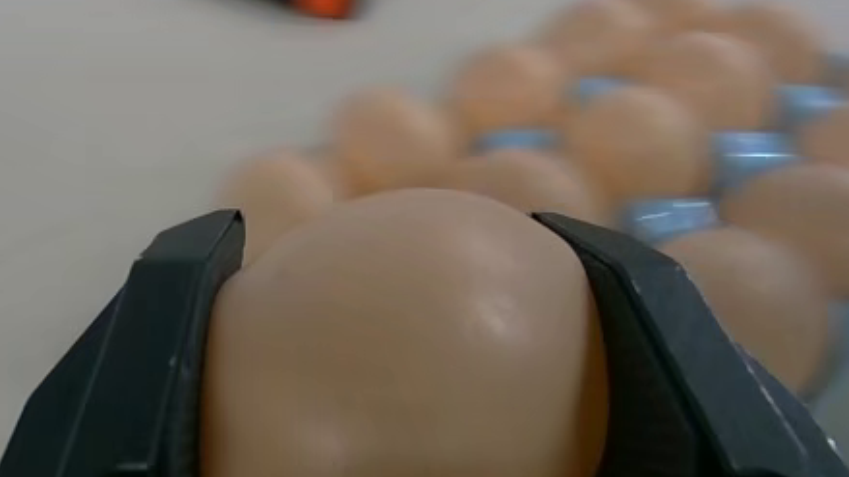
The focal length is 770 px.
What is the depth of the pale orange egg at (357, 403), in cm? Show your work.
Physical span ≈ 3.5 cm
Endpoints: (208, 389), (578, 426)
Span in pixels = √((578 − 208)² + (426 − 389)²) = 372 px
Depth = focal length × physical span ÷ span in pixels = 770 × 3.5 ÷ 372 = 7.2 cm
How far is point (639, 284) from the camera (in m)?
0.074
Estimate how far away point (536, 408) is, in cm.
6.9
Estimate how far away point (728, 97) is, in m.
0.230
